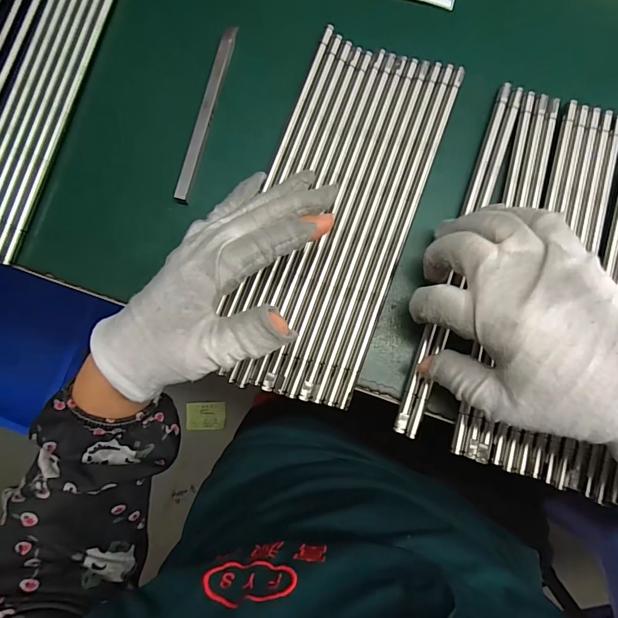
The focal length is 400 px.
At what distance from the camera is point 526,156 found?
0.270 m

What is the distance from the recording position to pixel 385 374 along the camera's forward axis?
0.844 feet

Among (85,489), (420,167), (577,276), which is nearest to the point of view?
(577,276)

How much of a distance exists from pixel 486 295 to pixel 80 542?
0.879ft

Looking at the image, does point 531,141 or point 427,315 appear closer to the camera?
point 427,315

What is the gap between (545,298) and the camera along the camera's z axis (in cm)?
18.9

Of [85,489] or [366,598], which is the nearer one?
[366,598]

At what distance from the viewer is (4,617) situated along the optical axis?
21.3cm

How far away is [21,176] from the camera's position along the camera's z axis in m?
0.274

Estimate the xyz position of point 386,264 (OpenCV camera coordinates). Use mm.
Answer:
(50, -29, 260)

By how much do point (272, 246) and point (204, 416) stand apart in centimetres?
86.4

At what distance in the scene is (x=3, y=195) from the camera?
0.274 meters

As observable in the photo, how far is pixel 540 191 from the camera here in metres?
0.265

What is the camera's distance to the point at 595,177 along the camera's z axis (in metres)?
0.266

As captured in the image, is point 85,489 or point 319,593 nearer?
point 319,593

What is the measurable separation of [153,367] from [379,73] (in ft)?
0.803

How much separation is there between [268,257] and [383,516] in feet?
0.724

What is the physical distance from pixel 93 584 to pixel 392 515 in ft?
0.669

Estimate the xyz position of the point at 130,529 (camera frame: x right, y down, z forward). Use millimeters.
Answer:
(-117, 144, 262)

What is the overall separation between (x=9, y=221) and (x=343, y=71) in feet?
0.823

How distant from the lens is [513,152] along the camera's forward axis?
10.63 inches

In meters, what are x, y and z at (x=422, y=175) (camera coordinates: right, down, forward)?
(0.076, -0.090, 0.268)

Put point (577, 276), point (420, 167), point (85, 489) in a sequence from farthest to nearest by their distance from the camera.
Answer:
point (420, 167) → point (85, 489) → point (577, 276)
